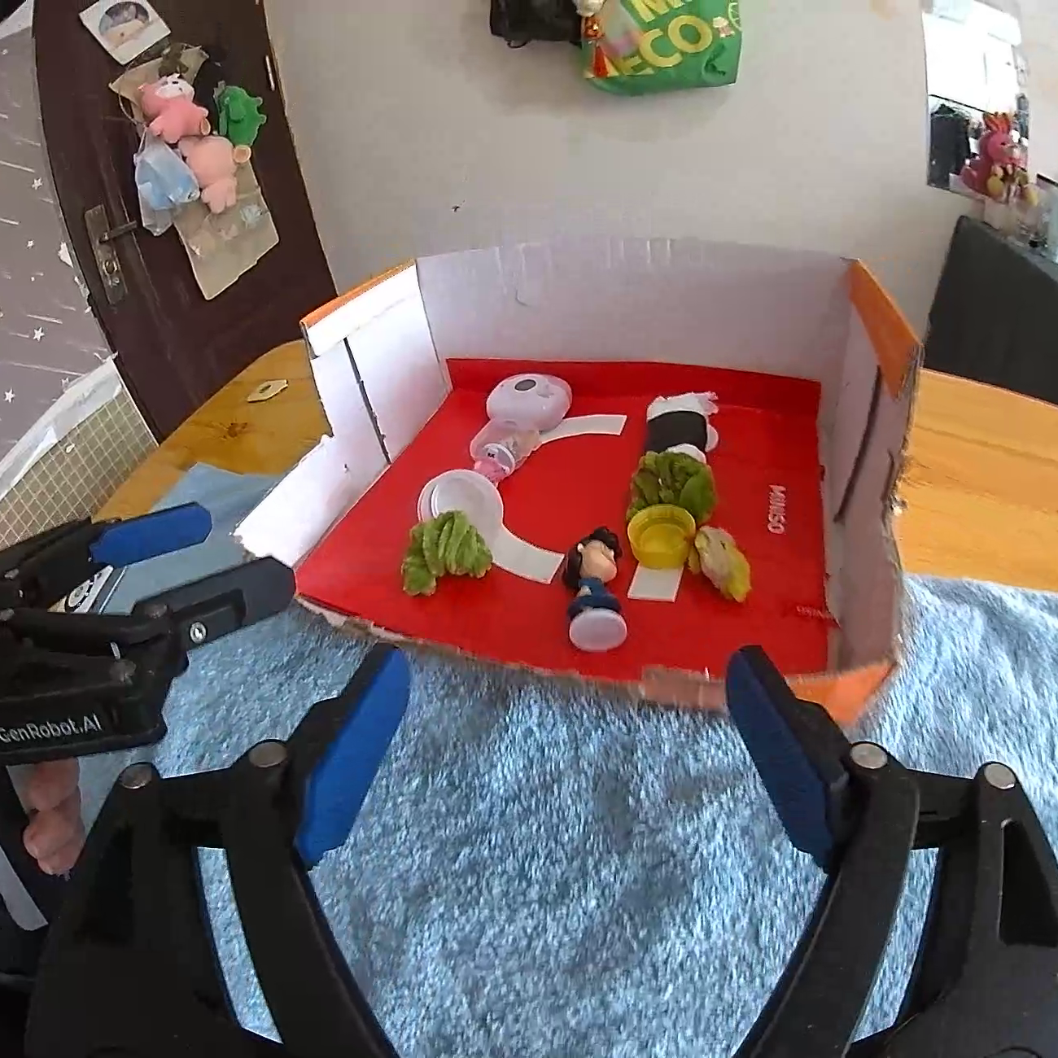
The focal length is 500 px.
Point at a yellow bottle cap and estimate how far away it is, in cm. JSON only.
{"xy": [658, 534], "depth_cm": 22.6}
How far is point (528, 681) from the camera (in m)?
0.191
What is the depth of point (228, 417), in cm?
44.7
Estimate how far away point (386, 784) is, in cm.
16.6
